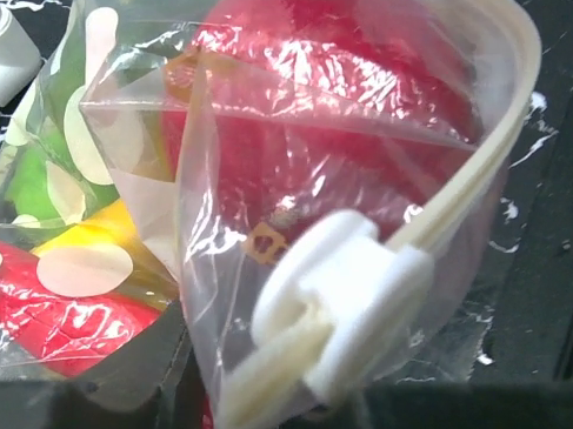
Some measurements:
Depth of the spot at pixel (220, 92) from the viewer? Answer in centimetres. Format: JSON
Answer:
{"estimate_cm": 9.6}
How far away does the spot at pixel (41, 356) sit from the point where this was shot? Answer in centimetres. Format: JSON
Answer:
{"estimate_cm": 14.1}
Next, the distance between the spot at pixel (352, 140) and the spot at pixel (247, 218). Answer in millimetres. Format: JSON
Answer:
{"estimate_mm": 21}
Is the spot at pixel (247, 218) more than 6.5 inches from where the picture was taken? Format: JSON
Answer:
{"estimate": false}
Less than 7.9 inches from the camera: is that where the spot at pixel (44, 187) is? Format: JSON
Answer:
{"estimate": true}
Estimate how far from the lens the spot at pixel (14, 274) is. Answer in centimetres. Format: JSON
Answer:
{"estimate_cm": 14.8}
